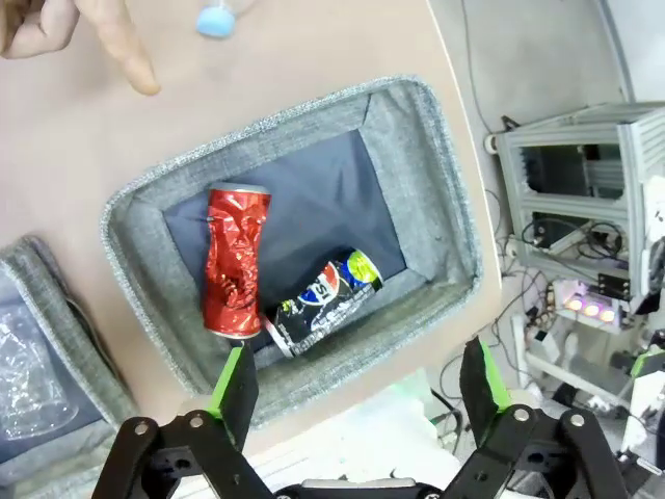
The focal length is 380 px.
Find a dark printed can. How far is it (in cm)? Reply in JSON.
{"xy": [324, 301], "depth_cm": 33.3}
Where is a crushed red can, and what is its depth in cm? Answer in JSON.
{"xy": [235, 274], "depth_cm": 29.3}
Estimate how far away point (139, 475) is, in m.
0.076
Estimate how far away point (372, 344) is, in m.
0.337
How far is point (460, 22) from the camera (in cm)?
138.4
